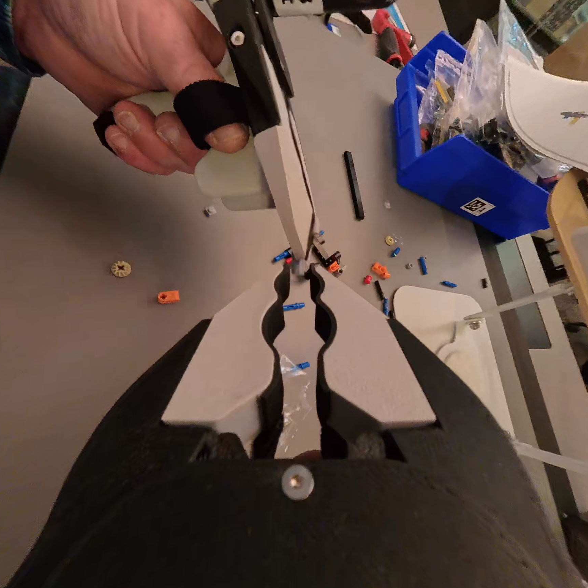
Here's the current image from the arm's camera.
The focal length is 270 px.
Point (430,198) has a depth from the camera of 413mm.
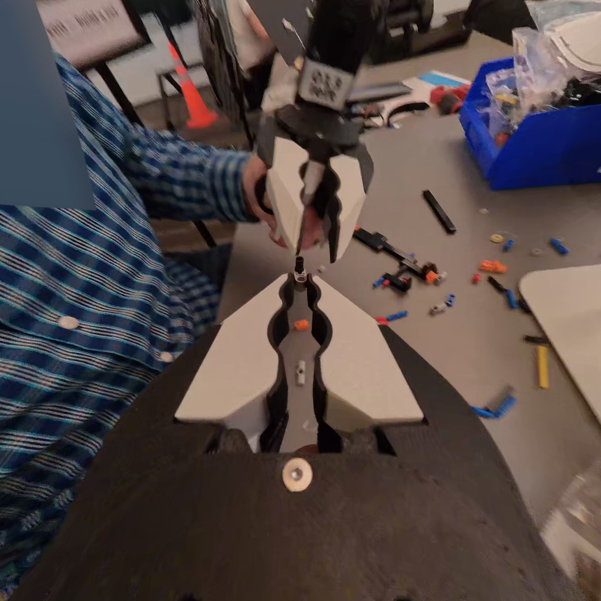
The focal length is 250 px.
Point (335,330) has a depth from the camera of 92mm.
